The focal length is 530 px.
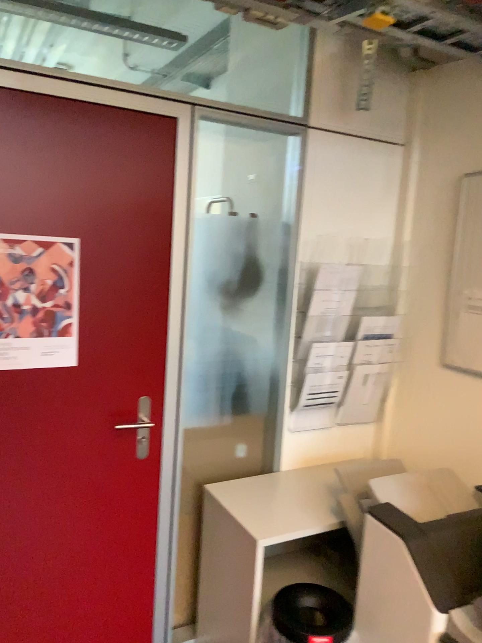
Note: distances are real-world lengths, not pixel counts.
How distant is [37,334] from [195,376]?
681 mm

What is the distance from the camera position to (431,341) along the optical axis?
2.17 m

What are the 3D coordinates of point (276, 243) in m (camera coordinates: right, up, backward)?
(0.15, 0.30, -2.23)

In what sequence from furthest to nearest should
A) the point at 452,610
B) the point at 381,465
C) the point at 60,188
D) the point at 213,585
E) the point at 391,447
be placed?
1. the point at 391,447
2. the point at 381,465
3. the point at 213,585
4. the point at 60,188
5. the point at 452,610

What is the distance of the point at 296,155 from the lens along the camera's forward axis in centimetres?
213

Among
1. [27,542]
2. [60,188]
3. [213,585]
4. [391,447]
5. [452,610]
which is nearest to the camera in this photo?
[452,610]

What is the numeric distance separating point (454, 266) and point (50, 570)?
1.83m

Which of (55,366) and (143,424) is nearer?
(55,366)

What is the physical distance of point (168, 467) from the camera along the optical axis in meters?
2.01

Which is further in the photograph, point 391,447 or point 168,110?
point 391,447

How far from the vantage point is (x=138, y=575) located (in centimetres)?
201

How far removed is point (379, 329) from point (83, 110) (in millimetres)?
1462

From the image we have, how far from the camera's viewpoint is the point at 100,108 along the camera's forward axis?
170 centimetres

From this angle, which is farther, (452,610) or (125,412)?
(125,412)

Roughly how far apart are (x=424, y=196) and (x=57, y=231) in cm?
144

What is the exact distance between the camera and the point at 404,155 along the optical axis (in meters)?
2.31

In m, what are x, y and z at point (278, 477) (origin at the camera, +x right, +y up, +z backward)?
(0.16, -0.67, -2.19)

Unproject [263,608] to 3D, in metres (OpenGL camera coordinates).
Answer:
(0.09, -1.10, -2.00)

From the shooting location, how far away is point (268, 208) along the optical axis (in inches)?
89.1

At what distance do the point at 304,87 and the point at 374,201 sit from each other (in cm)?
56

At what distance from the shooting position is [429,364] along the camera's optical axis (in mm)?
2184

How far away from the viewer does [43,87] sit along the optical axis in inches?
62.4

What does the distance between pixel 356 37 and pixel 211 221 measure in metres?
0.85
